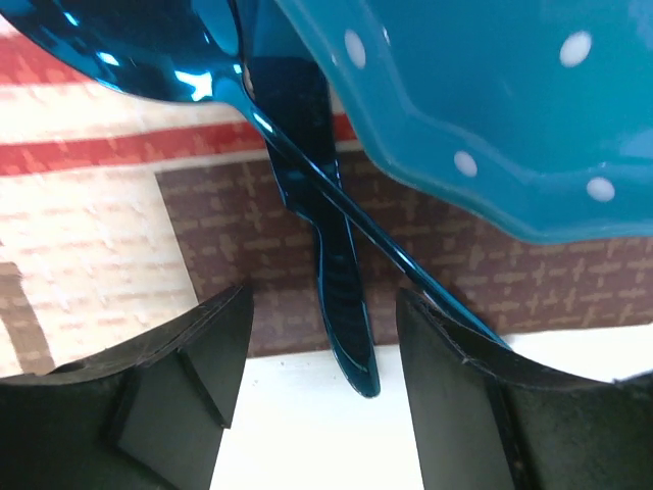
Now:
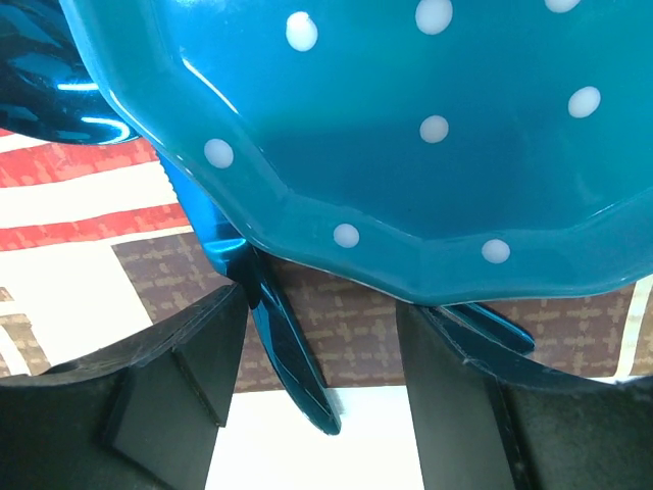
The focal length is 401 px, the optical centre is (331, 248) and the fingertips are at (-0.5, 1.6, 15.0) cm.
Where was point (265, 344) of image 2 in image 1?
[320, 295]
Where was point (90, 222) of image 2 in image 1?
[133, 139]
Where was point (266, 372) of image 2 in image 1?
[310, 329]
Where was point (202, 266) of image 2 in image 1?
[264, 203]
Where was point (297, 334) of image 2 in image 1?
[356, 286]
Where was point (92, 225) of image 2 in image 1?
[135, 143]
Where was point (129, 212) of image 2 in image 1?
[186, 129]
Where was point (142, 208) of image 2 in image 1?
[204, 124]
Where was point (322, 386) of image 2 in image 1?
[372, 343]
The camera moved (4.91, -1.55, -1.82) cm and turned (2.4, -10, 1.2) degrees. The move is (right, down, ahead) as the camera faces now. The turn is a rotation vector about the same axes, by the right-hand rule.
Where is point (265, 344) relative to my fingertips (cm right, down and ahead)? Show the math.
Match in image 1: (320, 295)
Lens distortion: small
Corrected for the turn = (320, 295) rotated by (-2.4, 10, -1.2) degrees = (392, 312)
Parallax in x = 392 - 265 = 127 px
Pixels from centre = 392 - 331 = 61 px
Depth = (focal length * move right - pixels from centre * move ahead) / parallax = (401 * 4.91 - 61 * (-1.82)) / 127 = (1968.91 - (-111.02)) / 127 = 2079.93 / 127 = 16.4 cm
Right of the camera = (x - centre x) * depth / focal length = (265 - 331) * 16.4 / 401 = -2.7 cm
Down from the camera = (y - centre y) * depth / focal length = (344 - 248) * 16.4 / 401 = 3.9 cm
Offset = (right, down, depth) - fingertips = (-2.7, 3.9, 16.4) - (-0.5, 1.6, 15.0) = (-2.2, 2.3, 1.4) cm
Would closing now pinch that exact spot? no
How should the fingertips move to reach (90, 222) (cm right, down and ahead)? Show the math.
Match in image 1: (133, 139)
Lens distortion: small
Corrected for the turn = (133, 139) rotated by (-2.4, 10, -1.2) degrees = (214, 167)
Parallax in x = 214 - 90 = 124 px
Pixels from centre = 214 - 331 = -117 px
Depth = (focal length * move right - pixels from centre * move ahead) / parallax = (401 * 4.91 - (-117) * (-1.82)) / 124 = (1968.91 - 212.94) / 124 = 1755.97 / 124 = 14.2 cm
Right of the camera = (x - centre x) * depth / focal length = (90 - 331) * 14.2 / 401 = -8.5 cm
Down from the camera = (y - centre y) * depth / focal length = (222 - 248) * 14.2 / 401 = -0.9 cm
Offset = (right, down, depth) - fingertips = (-8.5, -0.9, 14.2) - (-0.5, 1.6, 15.0) = (-8.0, -2.5, -0.8) cm
Would closing now pinch that exact spot? no
